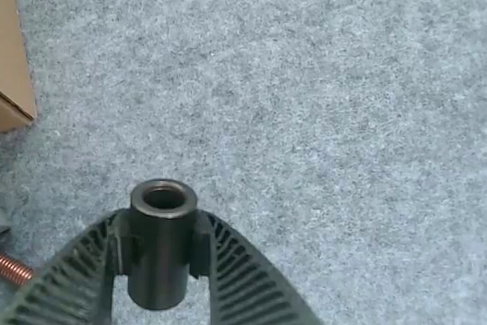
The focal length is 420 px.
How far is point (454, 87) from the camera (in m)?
0.201
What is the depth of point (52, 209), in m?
0.198
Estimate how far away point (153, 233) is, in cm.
11.6
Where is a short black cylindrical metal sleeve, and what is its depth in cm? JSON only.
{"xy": [162, 211], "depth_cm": 11.5}
